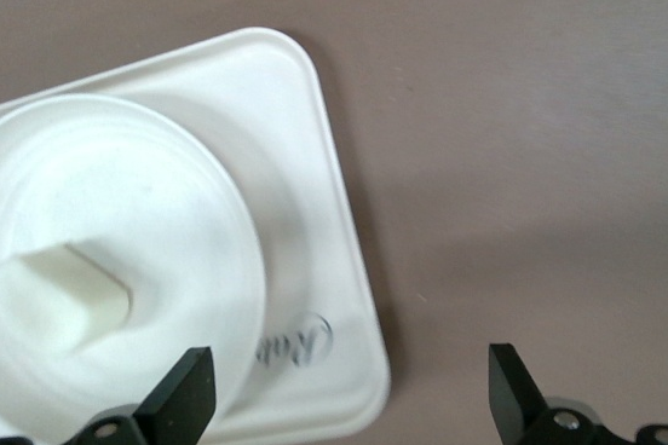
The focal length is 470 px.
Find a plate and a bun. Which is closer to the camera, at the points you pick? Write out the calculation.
Plate: at (125, 194), depth ~ 26.9 cm
Bun: at (58, 296), depth ~ 23.7 cm
Comparison: 23.7 < 26.9
Closer to the camera: bun
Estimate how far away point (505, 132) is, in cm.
23.9
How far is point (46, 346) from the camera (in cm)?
24.1
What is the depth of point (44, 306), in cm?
23.7
